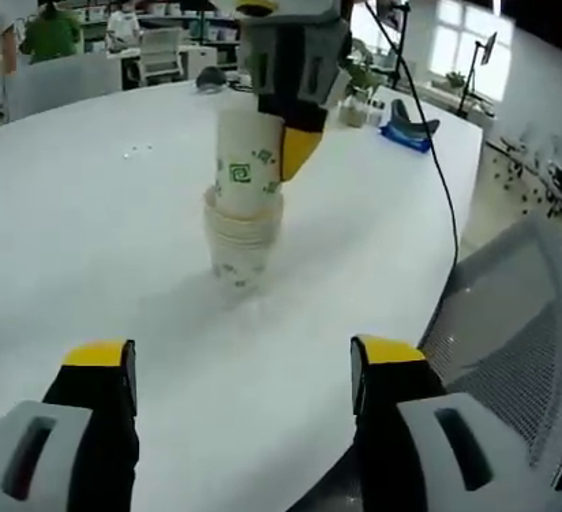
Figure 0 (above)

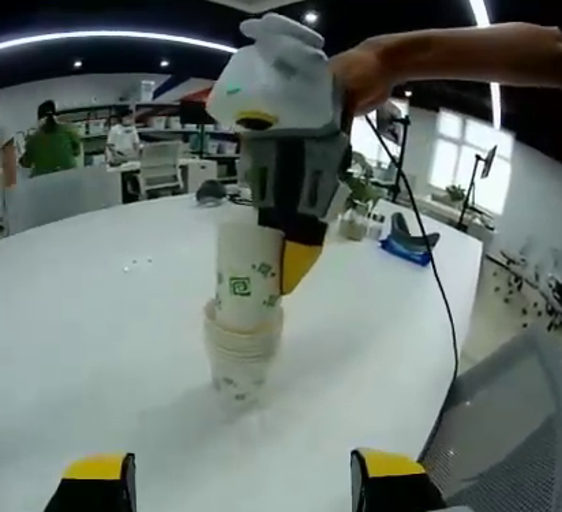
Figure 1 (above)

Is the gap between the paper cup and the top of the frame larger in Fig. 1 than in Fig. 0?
Yes

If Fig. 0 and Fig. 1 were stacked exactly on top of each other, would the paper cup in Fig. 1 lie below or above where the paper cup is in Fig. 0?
Below

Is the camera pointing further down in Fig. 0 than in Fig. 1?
Yes

